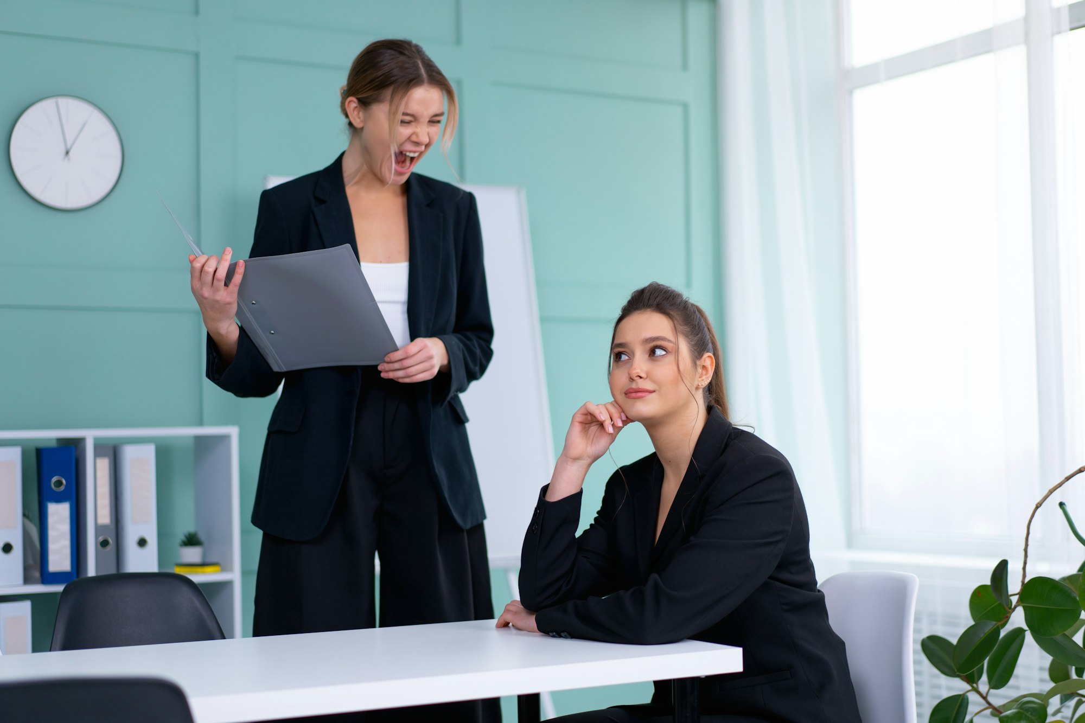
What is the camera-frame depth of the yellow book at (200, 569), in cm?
554.4
